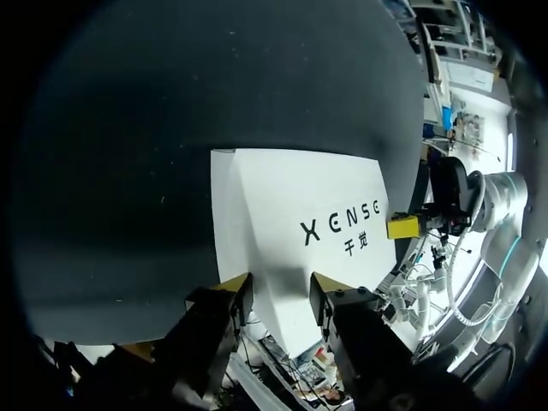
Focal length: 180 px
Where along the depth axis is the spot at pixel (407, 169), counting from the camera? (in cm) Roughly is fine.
42 centimetres, roughly.
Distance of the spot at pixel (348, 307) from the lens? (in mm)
Around 70 millimetres.
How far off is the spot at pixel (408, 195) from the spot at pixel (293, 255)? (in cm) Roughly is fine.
roughly 58 centimetres
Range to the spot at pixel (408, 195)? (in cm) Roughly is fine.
It's 50 centimetres away.
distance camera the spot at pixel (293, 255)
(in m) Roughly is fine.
I'd say 0.12 metres.
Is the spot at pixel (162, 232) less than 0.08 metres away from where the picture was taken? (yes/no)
No.
